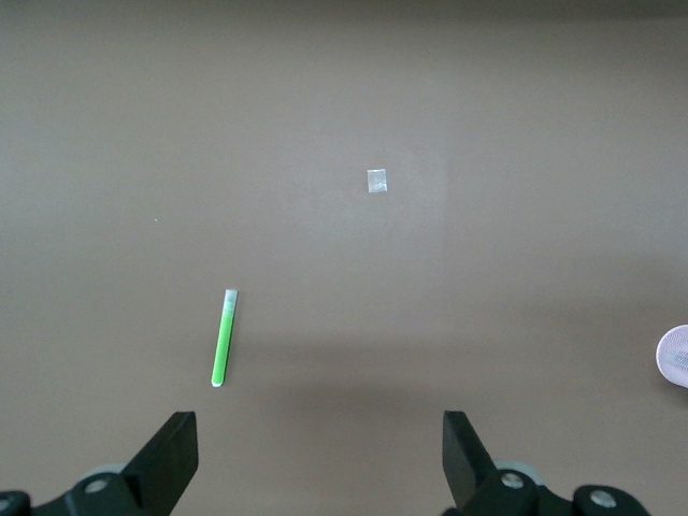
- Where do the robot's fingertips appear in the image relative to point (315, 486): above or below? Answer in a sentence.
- The robot's fingertips appear above point (315, 486) in the image.
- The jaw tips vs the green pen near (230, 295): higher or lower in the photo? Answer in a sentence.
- In the photo, the jaw tips appear lower than the green pen near (230, 295).
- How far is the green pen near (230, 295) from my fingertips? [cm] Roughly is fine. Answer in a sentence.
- The gap between the jaw tips and the green pen is about 42 centimeters.
